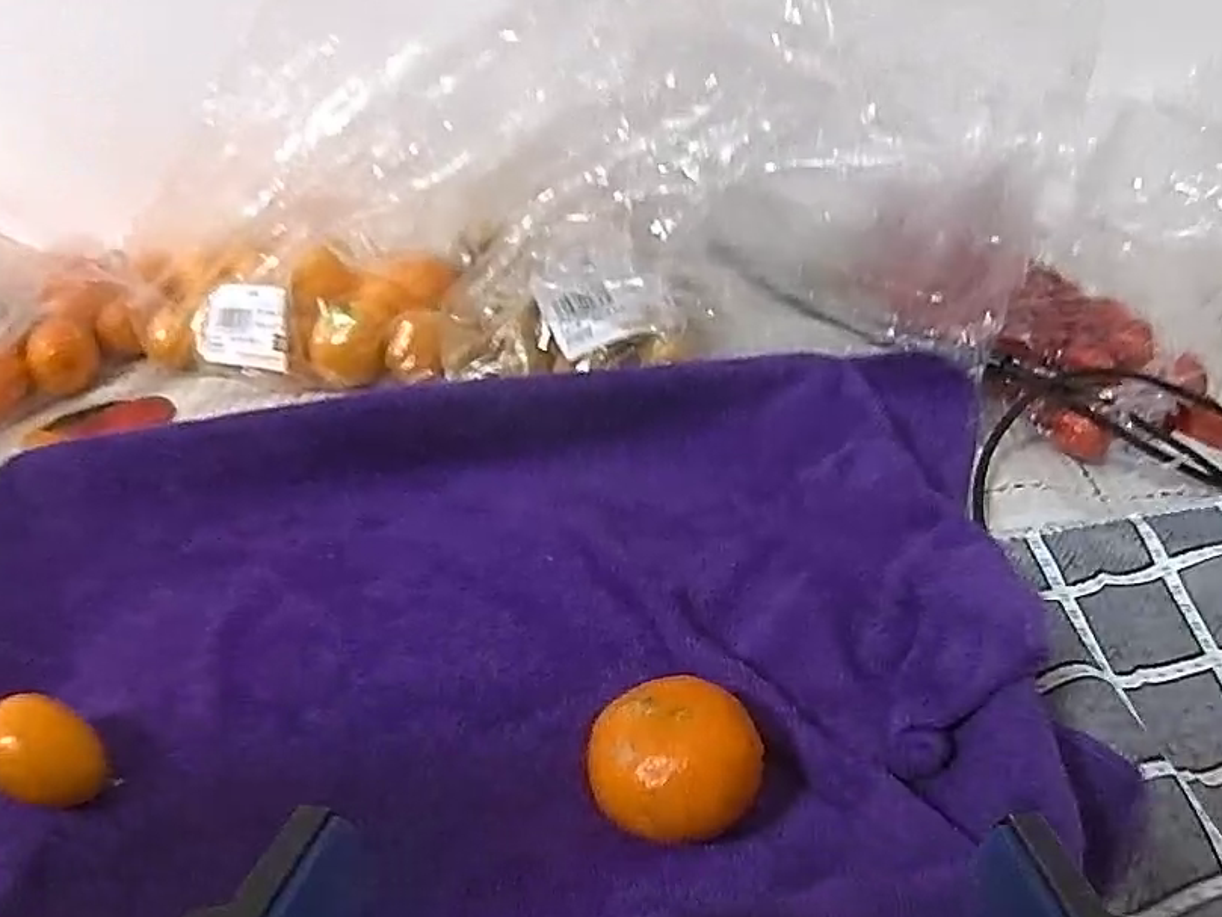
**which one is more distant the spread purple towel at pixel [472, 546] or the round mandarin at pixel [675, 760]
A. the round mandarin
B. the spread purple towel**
B

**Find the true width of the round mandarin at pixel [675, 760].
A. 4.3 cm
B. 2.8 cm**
A

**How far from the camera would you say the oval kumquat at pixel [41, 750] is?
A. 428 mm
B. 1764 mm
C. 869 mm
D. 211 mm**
D

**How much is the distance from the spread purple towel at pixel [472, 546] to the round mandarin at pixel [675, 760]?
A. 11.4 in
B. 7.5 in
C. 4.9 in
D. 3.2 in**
C

